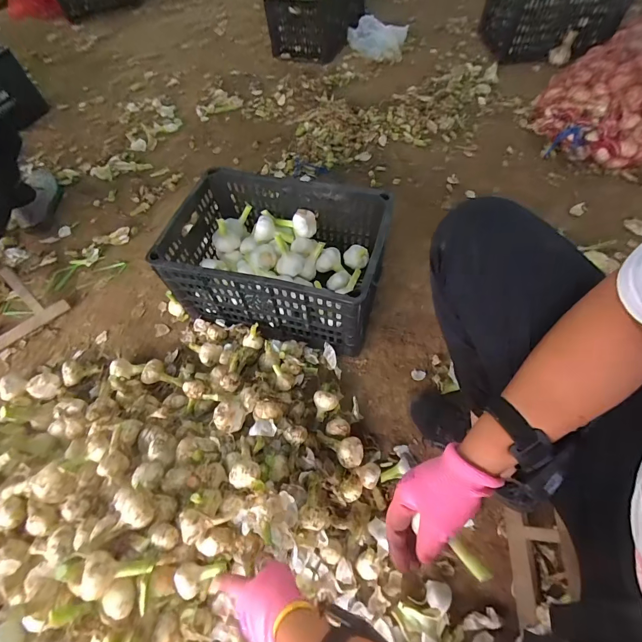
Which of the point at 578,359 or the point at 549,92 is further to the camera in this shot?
the point at 549,92

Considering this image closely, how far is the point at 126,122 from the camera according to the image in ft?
4.533

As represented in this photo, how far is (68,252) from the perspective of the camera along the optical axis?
1.042 m

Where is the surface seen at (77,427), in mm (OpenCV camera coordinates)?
(-480, 210, 676)

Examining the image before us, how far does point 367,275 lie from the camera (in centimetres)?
62.5

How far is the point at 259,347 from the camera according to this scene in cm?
79.4

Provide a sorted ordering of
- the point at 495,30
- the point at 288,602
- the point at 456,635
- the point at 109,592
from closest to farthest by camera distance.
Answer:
the point at 288,602
the point at 109,592
the point at 456,635
the point at 495,30

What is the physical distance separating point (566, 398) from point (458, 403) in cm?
40.3

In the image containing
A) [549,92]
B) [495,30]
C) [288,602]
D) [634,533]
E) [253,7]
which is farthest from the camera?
[253,7]

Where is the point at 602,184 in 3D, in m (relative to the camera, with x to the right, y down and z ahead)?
(0.834, -0.404, 1.018)

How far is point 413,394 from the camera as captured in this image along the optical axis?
725 millimetres

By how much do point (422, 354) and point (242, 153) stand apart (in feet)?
3.354

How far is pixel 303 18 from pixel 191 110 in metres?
0.635

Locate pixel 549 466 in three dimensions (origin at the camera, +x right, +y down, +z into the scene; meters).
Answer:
(0.232, 0.148, 0.349)

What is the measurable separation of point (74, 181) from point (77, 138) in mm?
449

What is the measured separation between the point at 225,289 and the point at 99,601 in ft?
1.686

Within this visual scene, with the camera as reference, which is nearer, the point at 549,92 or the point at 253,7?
the point at 549,92

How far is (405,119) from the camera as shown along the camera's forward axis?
125.7cm

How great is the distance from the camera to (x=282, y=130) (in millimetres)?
1343

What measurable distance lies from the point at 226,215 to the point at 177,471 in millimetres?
637

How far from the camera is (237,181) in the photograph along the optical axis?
81.2 cm

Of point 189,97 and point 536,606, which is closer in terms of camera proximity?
point 536,606

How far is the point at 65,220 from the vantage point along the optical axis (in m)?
1.124
